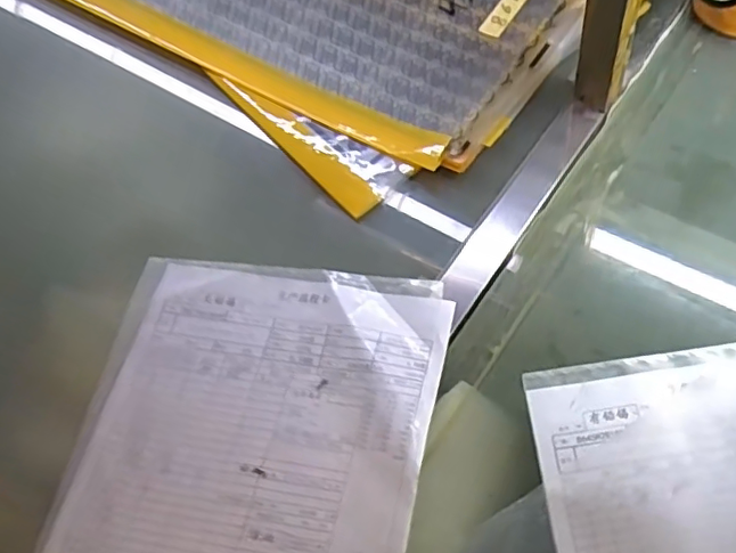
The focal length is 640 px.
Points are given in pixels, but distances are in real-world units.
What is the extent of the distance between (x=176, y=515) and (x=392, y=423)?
13.8 centimetres

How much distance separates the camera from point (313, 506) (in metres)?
0.386

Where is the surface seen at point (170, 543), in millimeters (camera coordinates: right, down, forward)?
(-112, 157, 386)

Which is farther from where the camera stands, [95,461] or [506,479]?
[95,461]

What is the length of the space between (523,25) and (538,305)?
258 mm

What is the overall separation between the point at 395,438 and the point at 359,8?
396 millimetres

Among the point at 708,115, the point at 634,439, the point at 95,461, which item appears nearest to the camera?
the point at 634,439

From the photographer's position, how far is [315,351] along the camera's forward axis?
435 millimetres

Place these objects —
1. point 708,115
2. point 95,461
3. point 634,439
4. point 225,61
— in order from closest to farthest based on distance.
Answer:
point 634,439
point 95,461
point 708,115
point 225,61

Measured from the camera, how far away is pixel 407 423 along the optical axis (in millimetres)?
392

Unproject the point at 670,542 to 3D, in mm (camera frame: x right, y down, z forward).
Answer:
(170, 149, 326)

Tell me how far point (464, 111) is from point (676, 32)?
0.205m

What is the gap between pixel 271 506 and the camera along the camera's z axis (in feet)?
1.275

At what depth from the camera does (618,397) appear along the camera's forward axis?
14.56 inches

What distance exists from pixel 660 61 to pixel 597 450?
344 mm

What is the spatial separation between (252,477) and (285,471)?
0.020m

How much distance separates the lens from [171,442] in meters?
0.422

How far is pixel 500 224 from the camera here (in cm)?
46.4

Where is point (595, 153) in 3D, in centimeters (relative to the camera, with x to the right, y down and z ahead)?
(17.9, -9.5, 48.5)

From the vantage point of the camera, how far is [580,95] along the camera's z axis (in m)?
0.493

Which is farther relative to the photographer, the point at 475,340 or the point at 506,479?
the point at 475,340

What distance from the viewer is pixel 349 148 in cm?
51.5

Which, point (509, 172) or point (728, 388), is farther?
point (509, 172)
